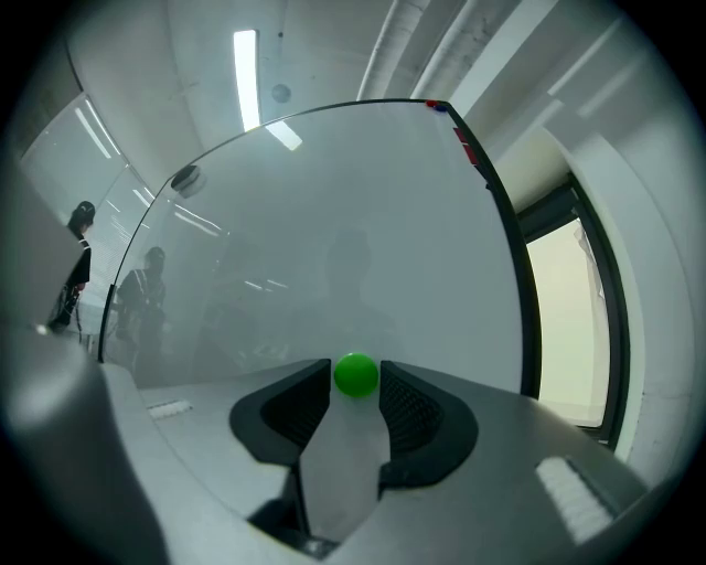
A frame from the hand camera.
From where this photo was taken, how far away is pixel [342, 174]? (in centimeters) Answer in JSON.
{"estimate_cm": 18.1}

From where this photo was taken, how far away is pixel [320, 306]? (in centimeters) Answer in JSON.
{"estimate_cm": 13.0}

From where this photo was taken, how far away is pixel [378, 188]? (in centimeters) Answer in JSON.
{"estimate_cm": 16.3}

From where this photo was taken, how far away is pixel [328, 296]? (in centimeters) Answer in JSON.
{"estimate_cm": 13.2}

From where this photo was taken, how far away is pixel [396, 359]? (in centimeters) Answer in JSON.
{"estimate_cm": 10.7}

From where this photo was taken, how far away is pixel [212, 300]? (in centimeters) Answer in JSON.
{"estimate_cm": 15.5}

